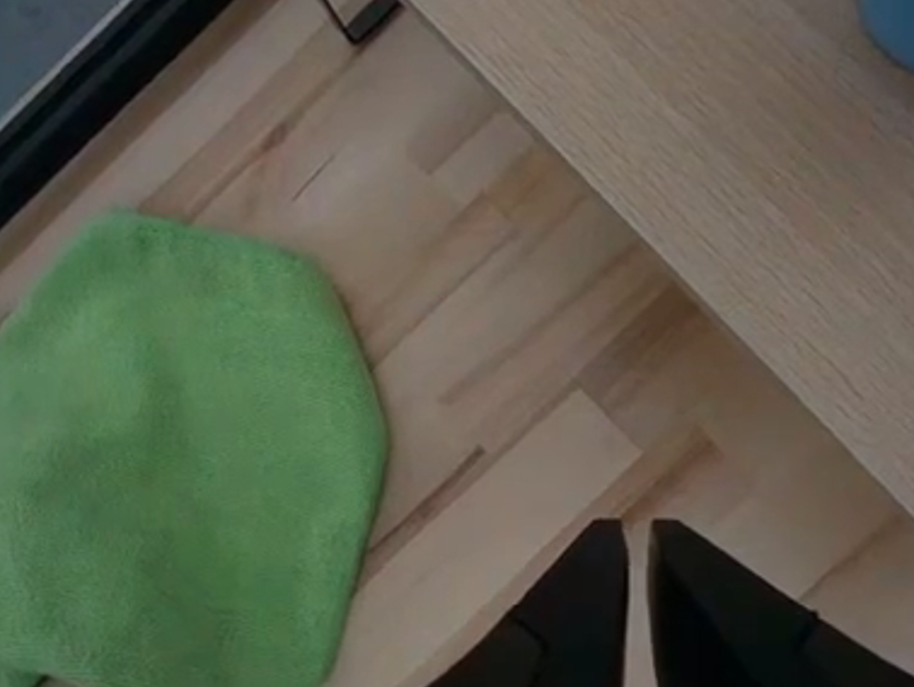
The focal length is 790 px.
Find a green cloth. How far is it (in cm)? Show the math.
Location: (131, 458)
Opposite edges: (45, 675), (318, 270)
Apparent size = sqrt((318 - 45)**2 + (675 - 270)**2) = 488 px
True size ~ 19.5 cm
Distance = focal length * true size / apparent size = 790 * 19.5 / 488 = 31.6 cm
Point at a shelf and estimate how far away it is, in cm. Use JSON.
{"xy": [854, 303], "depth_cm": 20.1}
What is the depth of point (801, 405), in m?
0.202
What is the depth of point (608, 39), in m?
0.211
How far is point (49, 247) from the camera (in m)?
0.372
